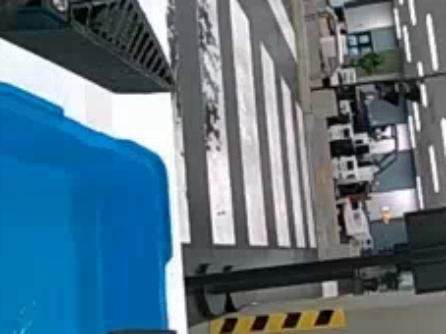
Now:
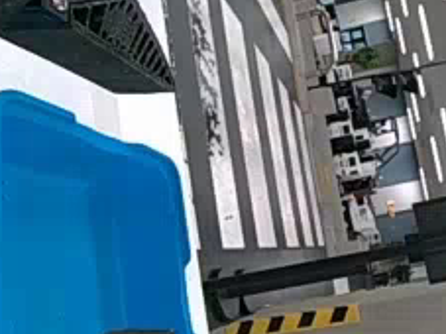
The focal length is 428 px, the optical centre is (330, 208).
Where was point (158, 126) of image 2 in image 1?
[150, 124]
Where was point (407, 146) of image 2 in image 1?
[406, 153]
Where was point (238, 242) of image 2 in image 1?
[229, 238]
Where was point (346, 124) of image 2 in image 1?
[347, 128]
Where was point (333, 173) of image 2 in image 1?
[329, 176]
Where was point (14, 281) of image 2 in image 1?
out of view
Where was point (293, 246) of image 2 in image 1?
[285, 246]
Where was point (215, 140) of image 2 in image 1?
[213, 135]
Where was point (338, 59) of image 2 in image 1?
[343, 63]
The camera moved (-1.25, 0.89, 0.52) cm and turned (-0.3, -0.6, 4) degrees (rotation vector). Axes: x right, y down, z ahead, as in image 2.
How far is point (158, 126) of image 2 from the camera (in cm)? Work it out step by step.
Match in image 1: (150, 124)
Lens distortion: small
Without the rotation = (150, 124) rotated by (0.3, 0.6, -4) degrees = (150, 135)
Shift in y = 135 - 126 = 9 px, too small to triangulate
Depth: about 62.1 cm
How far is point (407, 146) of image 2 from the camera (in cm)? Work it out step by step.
Match in image 1: (406, 153)
Lens distortion: small
Without the rotation = (406, 153) rotated by (0.3, 0.6, -4) degrees = (407, 145)
Shift in y = 145 - 146 = -1 px, too small to triangulate
Depth: about 688.0 cm
